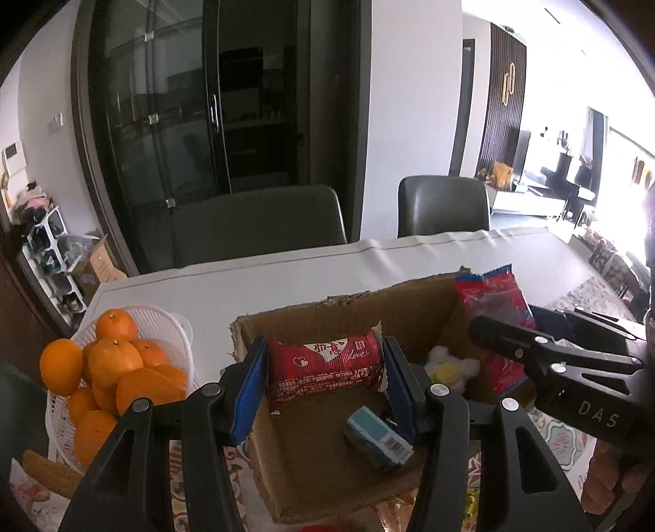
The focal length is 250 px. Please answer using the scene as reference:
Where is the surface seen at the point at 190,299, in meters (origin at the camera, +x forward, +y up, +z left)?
(0.405, -0.037, 0.239)

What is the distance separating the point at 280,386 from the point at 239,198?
45.2 centimetres

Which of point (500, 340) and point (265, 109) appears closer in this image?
point (500, 340)

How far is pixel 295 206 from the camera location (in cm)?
49.2

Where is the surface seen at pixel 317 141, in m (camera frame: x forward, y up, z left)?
(1.329, 0.804, 0.040)

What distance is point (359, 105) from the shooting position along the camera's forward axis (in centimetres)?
102.3

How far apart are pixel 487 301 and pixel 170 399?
0.258 meters

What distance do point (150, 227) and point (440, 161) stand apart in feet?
5.990

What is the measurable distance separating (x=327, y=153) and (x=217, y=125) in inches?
26.49

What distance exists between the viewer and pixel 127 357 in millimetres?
193

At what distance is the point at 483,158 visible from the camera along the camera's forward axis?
215.5cm

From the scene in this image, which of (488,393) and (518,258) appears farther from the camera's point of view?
(518,258)

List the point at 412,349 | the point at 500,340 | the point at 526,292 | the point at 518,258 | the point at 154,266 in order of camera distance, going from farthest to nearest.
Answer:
the point at 154,266, the point at 518,258, the point at 526,292, the point at 412,349, the point at 500,340

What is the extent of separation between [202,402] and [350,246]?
0.479m

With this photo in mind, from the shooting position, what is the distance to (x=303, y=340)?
0.215m

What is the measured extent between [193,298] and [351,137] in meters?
1.192

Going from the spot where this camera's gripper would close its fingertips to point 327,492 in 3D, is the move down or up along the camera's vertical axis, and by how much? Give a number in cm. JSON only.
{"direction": "down", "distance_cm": 18.3}

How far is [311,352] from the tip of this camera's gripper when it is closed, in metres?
0.029

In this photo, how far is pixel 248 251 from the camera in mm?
498

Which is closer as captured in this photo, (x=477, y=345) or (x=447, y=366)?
(x=477, y=345)

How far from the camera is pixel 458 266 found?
48.2 centimetres

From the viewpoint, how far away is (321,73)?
3.446 feet

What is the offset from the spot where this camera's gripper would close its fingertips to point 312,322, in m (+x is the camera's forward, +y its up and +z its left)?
(0.073, -0.001, 0.010)

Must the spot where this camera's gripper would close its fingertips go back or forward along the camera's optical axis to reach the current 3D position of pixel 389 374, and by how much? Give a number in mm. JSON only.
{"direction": "back", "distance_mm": 34}

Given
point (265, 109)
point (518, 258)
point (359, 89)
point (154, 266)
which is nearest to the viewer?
point (518, 258)

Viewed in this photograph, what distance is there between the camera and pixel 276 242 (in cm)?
50.5

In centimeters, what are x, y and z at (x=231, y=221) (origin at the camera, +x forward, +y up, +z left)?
(47.4, 11.5, 18.8)
